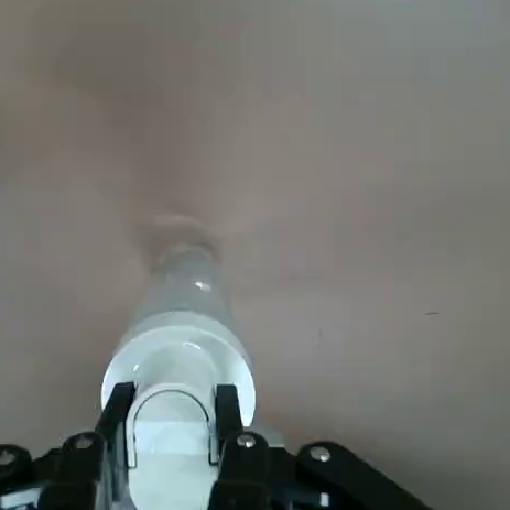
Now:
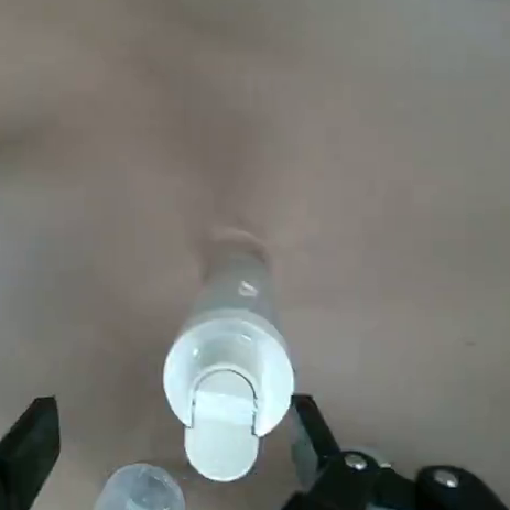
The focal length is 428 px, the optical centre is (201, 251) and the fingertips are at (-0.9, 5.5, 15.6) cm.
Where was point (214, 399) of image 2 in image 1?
[159, 429]
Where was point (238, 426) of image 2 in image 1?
[190, 457]
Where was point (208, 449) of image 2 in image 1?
[157, 492]
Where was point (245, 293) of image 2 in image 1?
[191, 291]
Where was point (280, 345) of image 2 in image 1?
[234, 348]
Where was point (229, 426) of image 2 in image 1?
[180, 459]
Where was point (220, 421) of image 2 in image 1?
[169, 454]
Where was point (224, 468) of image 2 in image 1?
out of view
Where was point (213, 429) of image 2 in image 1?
[160, 465]
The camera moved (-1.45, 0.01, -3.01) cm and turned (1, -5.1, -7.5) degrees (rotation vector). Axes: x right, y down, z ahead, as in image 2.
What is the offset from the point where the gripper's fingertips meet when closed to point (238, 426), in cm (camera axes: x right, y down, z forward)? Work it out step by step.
In image 1: (190, 457)
Lens distortion: small
With the camera's turn undone = (190, 457) rotated by (-1, 5.1, 7.5) degrees = (201, 465)
Parallax in y = 465 - 426 = 39 px
Pixels from centre = 465 - 251 = 214 px
Depth = (focal length * move down - pixels from centre * move ahead) / parallax = (428 * 0.01 - 214 * (-3.01)) / 39 = (4.28 - (-644.14)) / 39 = 648.42 / 39 = 16.6 cm
Right of the camera = (x - centre x) * depth / focal length = (238 - 201) * 16.6 / 428 = 1.4 cm
Down from the camera = (y - centre y) * depth / focal length = (426 - 251) * 16.6 / 428 = 6.8 cm
Offset = (right, down, depth) - fingertips = (1.4, 6.8, 16.6) - (-0.9, 5.5, 15.6) = (2.3, 1.3, 1.0) cm
Between the fingers? maybe
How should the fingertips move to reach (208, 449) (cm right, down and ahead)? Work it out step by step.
In image 1: (157, 492)
Lens distortion: small
With the camera's turn undone = (157, 492) rotated by (-1, 5.1, 7.5) degrees = (163, 494)
Parallax in x = 163 - 208 = -45 px
Pixels from centre = 163 - 201 = -38 px
Depth = (focal length * move right - pixels from centre * move ahead) / parallax = (428 * (-1.45) - (-38) * (-3.01)) / (-45) = (-620.6 - 114.38) / (-45) = -734.98 / (-45) = 16.3 cm
Right of the camera = (x - centre x) * depth / focal length = (208 - 201) * 16.3 / 428 = 0.3 cm
Down from the camera = (y - centre y) * depth / focal length = (449 - 251) * 16.3 / 428 = 7.5 cm
Offset = (right, down, depth) - fingertips = (0.3, 7.5, 16.3) - (-0.9, 5.5, 15.6) = (1.2, 2.0, 0.7) cm
Between the fingers? no
